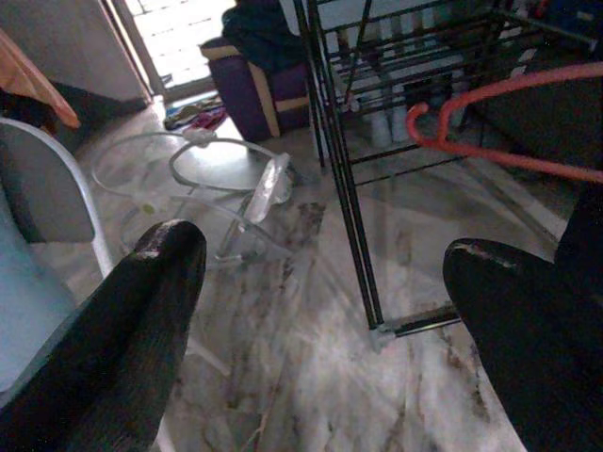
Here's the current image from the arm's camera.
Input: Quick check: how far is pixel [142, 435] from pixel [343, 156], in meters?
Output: That's roughly 0.704 meters.
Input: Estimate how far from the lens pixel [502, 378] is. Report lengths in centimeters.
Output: Estimated at 7.8 centimeters.
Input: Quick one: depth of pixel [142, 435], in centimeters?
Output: Its depth is about 6.9 centimeters.
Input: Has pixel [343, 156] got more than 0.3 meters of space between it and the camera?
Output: yep
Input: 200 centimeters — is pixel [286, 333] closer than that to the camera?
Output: yep
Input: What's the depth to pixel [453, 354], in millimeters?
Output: The depth is 849 millimeters.
